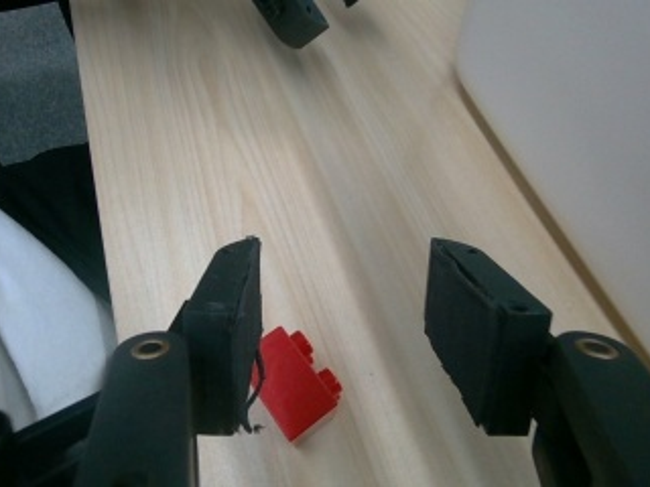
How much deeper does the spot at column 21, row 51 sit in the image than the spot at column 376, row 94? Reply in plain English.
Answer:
I'd say 0.91 meters.
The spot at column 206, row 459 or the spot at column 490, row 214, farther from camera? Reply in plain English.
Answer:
Looks like the spot at column 490, row 214.
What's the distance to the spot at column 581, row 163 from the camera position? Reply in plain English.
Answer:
Maybe 0.17 meters.
